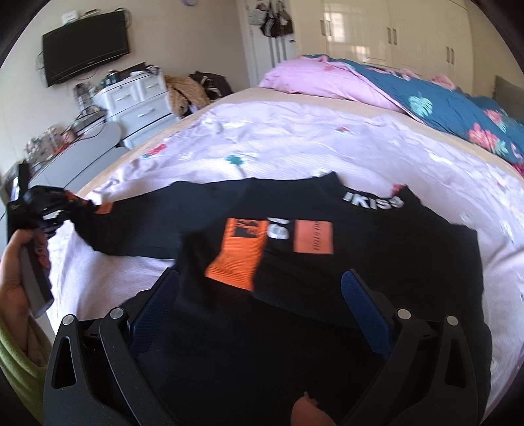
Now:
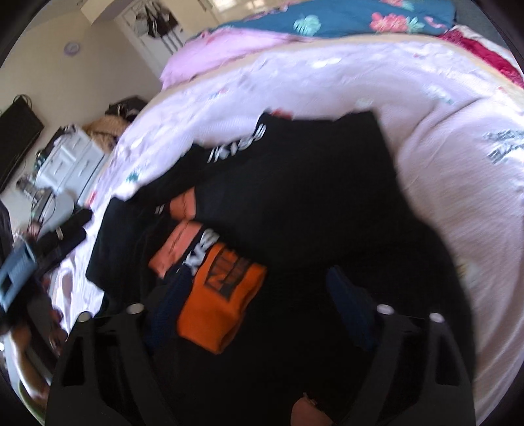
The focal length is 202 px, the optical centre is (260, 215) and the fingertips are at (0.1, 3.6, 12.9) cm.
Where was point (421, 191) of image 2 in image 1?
[485, 303]
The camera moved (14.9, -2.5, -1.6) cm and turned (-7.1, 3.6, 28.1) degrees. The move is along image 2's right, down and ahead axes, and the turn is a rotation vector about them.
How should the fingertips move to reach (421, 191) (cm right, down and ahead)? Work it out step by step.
In image 1: (485, 303)
Lens distortion: too large to triangulate
Depth by eye ≈ 14.4 cm
Right of the camera ≈ 15.2 cm
Down from the camera ≈ -2.3 cm
Offset = (right, down, depth) − fingertips = (15.2, -2.3, 14.4) − (0.1, 3.6, 12.9) = (15.1, -5.9, 1.5) cm
Between the fingers? no
